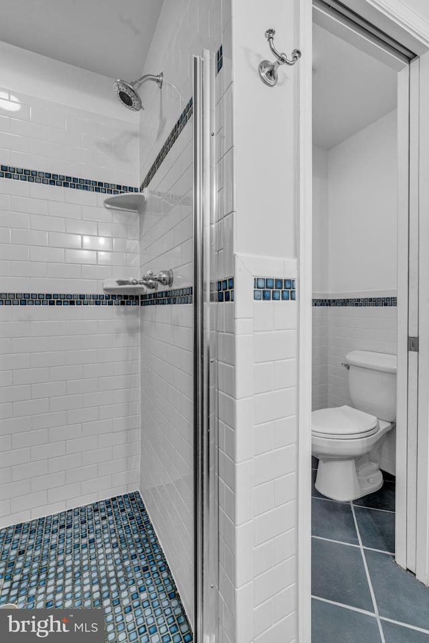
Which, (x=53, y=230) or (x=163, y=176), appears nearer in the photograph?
(x=163, y=176)

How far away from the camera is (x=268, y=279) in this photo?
82 centimetres

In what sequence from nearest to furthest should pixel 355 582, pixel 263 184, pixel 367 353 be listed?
1. pixel 263 184
2. pixel 355 582
3. pixel 367 353

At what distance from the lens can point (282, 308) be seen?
84 cm

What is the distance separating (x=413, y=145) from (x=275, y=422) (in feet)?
4.01

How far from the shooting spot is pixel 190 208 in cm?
106

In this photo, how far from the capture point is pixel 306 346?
87cm

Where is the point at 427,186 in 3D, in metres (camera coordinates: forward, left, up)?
(1.19, -0.82, 0.52)

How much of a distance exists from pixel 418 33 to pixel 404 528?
6.12 feet

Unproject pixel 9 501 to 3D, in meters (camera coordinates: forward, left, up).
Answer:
(1.59, 1.04, -0.92)

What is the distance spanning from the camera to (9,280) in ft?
5.25

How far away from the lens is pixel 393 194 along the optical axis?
205 cm

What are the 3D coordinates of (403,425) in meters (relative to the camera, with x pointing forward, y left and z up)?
(1.26, -0.76, -0.42)

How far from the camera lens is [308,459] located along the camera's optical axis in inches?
34.9

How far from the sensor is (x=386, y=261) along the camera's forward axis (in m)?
2.09

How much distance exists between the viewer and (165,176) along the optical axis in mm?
1364

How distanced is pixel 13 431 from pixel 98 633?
0.99 m

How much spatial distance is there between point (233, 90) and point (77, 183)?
1276mm

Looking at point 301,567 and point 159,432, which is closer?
point 301,567

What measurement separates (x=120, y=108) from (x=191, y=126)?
1.08 meters

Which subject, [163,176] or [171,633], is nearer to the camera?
[171,633]

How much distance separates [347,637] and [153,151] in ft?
6.89

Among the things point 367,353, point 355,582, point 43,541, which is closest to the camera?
point 355,582
